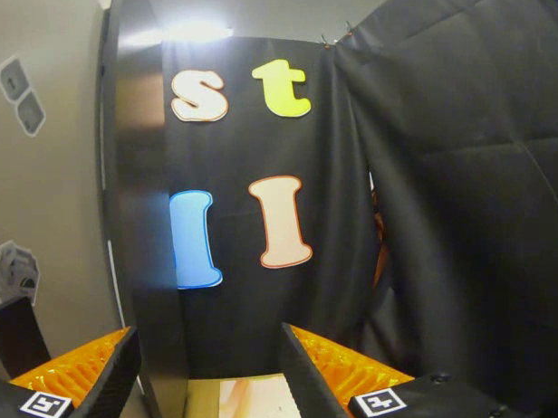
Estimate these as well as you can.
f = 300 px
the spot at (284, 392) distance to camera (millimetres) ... 568
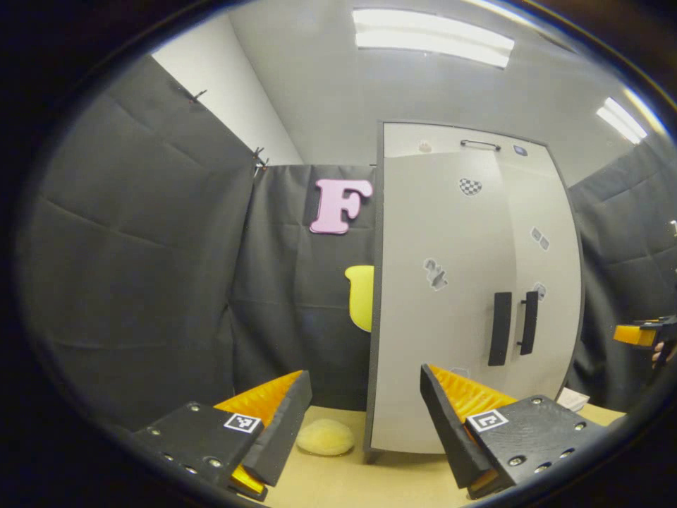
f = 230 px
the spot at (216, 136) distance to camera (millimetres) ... 831
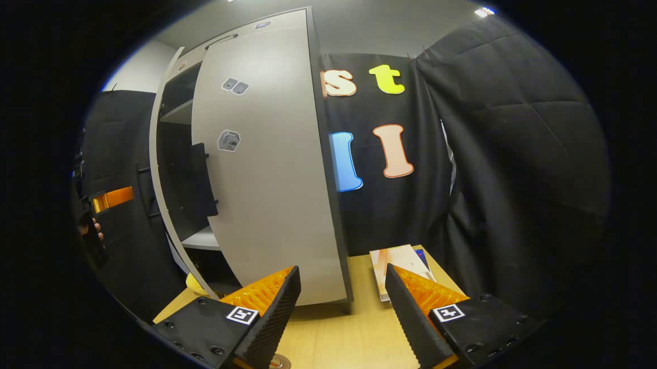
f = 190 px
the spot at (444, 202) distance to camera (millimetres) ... 855
